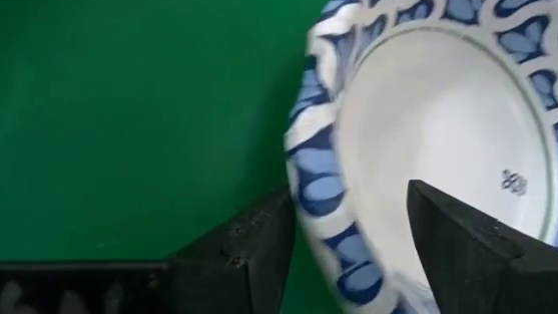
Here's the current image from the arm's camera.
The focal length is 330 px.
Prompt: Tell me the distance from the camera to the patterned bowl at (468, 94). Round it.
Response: 17 centimeters

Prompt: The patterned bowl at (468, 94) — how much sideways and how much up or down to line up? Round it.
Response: right 7 centimeters; up 2 centimeters

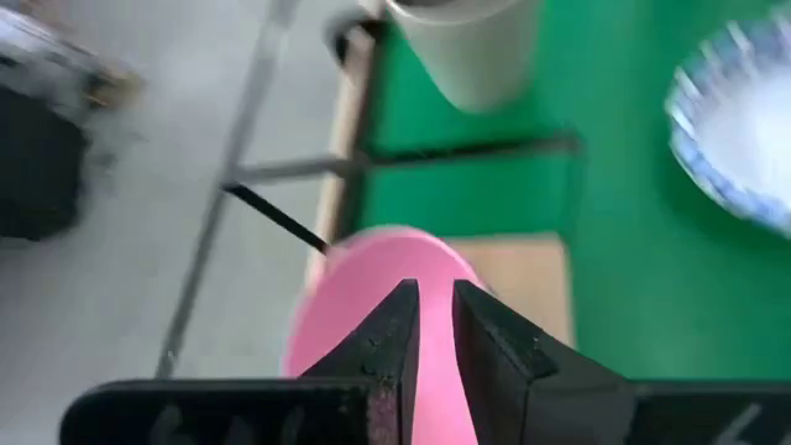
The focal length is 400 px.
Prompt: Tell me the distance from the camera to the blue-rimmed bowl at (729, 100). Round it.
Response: 32 centimeters

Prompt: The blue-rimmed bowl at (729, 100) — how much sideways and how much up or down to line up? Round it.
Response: right 26 centimeters; up 4 centimeters

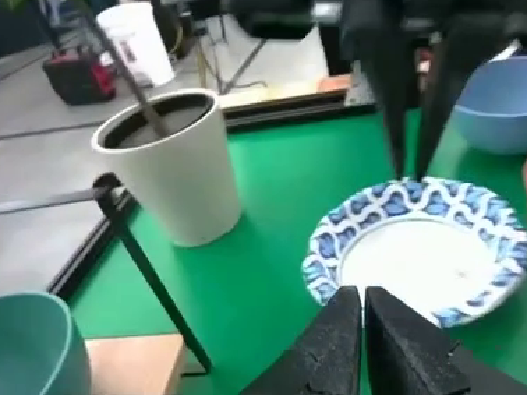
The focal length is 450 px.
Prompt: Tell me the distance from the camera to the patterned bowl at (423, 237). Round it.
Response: 42 centimeters

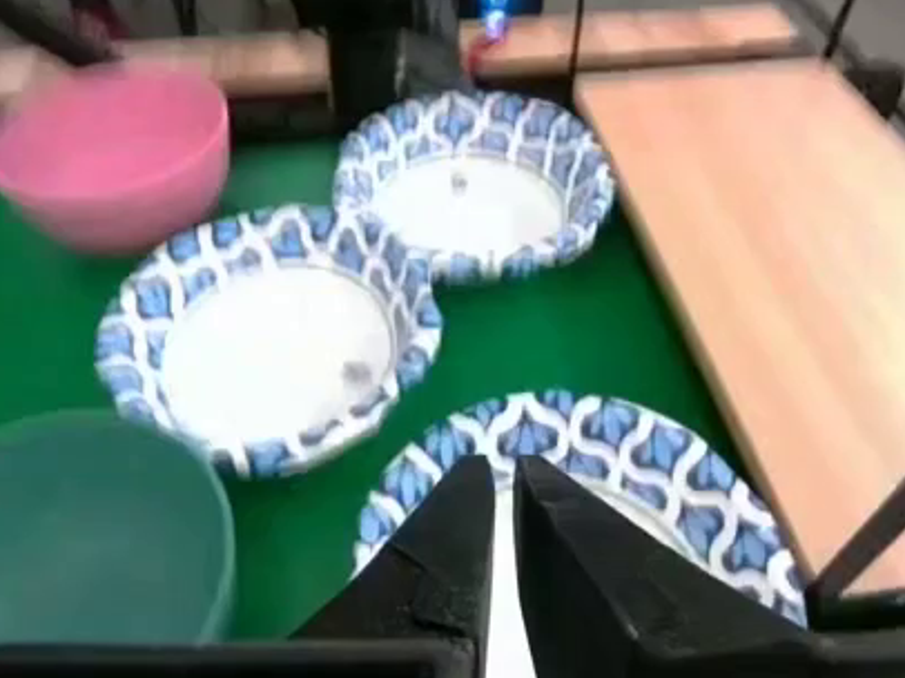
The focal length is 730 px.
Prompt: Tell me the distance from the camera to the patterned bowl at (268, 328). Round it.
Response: 42 centimeters

